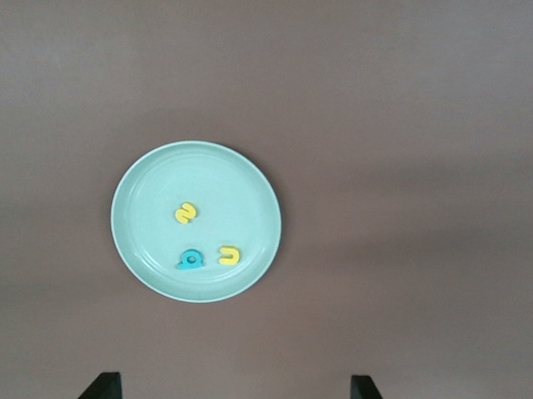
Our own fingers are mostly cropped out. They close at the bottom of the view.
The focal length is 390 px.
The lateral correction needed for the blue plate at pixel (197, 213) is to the left.
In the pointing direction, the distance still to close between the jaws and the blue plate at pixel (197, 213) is 319 mm.
